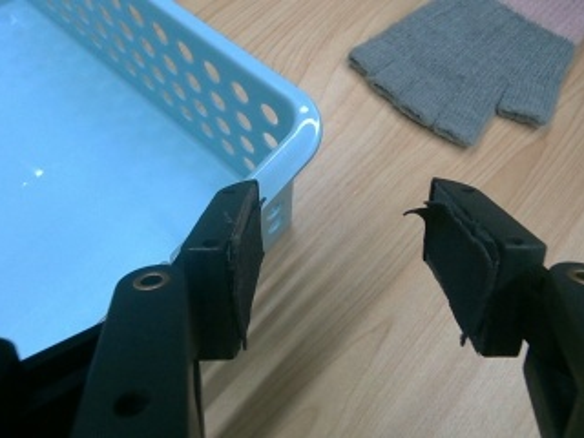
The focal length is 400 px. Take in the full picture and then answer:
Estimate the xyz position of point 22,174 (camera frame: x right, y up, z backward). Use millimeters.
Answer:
(-141, 23, -216)

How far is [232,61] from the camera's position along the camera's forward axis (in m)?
0.136

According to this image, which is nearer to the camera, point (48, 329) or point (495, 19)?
point (48, 329)

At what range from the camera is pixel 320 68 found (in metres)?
0.243

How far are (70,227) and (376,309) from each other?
0.155 metres

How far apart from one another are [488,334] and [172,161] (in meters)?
0.181

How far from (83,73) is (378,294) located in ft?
0.700

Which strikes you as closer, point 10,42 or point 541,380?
point 541,380

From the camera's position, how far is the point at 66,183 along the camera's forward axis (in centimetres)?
21.3

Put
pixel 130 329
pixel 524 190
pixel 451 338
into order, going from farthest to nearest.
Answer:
pixel 524 190, pixel 451 338, pixel 130 329

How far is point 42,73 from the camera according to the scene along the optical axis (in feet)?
0.801

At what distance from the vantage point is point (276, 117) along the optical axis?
139mm

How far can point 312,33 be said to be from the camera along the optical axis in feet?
0.840

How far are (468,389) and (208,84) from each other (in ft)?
0.552

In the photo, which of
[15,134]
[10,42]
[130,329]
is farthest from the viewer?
[10,42]

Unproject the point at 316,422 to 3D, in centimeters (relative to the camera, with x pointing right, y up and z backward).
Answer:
(1.0, -8.5, -16.3)

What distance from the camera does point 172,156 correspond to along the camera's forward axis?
0.714 ft

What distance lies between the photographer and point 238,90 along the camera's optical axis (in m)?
0.147

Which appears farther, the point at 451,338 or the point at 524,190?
the point at 524,190

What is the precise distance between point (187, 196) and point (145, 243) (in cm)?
3.1

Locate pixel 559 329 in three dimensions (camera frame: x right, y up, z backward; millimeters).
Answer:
(44, -18, -63)

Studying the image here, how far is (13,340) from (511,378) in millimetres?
220

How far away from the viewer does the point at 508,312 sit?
77 millimetres
